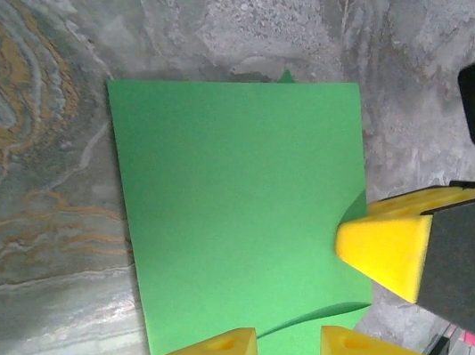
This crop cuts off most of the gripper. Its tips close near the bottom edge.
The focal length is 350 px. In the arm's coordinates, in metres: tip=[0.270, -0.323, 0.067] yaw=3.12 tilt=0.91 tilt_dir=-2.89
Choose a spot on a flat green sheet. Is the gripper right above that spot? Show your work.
Flat green sheet: at (233, 196)
Where the gripper would land: (179, 293)
Error right in the picture ~ 0.022 m
Error up in the picture ~ 0.032 m
Picture right, in the arm's axes = (cos(yaw), sin(yaw)) = (cos(3.12), sin(3.12)) = (-1.000, 0.022)
Picture up, in the arm's axes = (-sin(yaw), cos(yaw)) = (-0.022, -1.000)
Move = error right * picture right + error up * picture up = 0.022 * (-1.000, 0.022) + 0.032 * (-0.022, -1.000) = (-0.023, -0.032) m
New position = tip + move = (0.270, -0.323) + (-0.023, -0.032) = (0.247, -0.355) m
Distance to move = sqrt((-0.023)**2 + (-0.032)**2) = 0.039 m
Lined up (within 0.02 m)? 0.039 >= 0.02, so no
